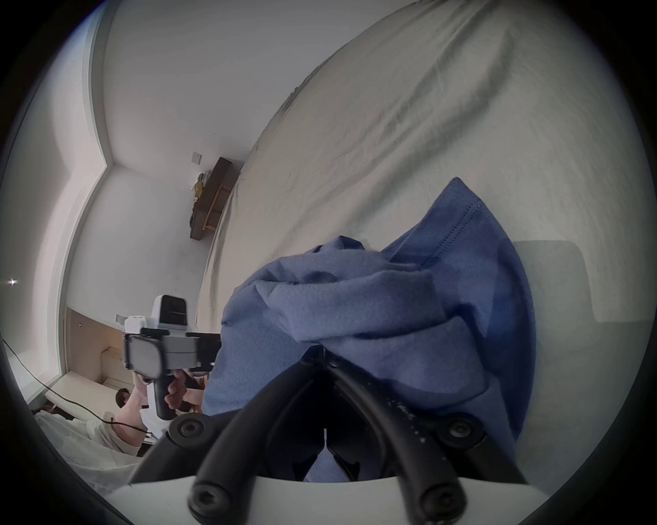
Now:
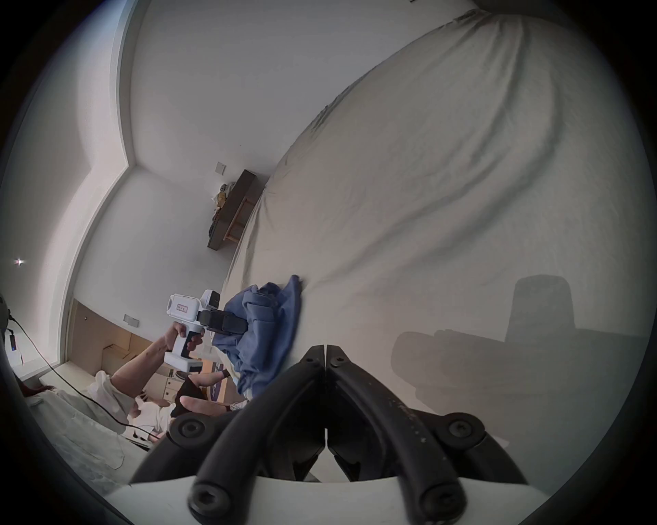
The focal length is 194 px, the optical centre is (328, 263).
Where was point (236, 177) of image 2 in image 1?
[212, 165]
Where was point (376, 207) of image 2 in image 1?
[301, 191]
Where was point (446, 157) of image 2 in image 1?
[364, 131]
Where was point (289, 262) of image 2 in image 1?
[243, 249]
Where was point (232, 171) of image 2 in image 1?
[208, 160]
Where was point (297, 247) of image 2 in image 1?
[249, 234]
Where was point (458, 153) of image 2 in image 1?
[376, 125]
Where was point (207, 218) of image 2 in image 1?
[187, 209]
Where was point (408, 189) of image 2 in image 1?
[326, 170]
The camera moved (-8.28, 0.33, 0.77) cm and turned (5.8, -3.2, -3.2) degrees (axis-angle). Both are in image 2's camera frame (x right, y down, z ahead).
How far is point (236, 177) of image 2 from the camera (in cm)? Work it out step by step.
In image 1: (212, 165)
Lens distortion: too large to triangulate
Estimated depth ≈ 178.0 cm
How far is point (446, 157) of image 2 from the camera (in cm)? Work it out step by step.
In image 1: (364, 131)
Lens distortion: too large to triangulate
Estimated depth ≈ 18.1 cm
